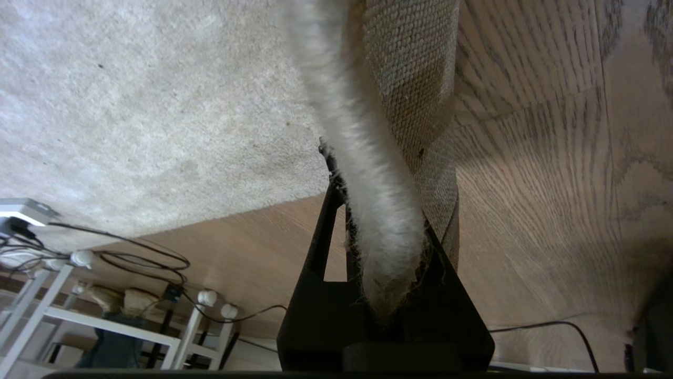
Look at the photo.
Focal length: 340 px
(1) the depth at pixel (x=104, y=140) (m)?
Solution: 0.410 meters
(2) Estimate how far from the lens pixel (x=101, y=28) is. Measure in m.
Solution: 0.266 meters
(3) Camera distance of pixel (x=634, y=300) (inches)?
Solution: 19.7 inches
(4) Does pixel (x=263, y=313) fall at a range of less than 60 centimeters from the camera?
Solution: nope
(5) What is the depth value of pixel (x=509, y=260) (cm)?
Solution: 47.3 centimeters
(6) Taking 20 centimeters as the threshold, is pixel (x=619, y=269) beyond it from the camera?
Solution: yep
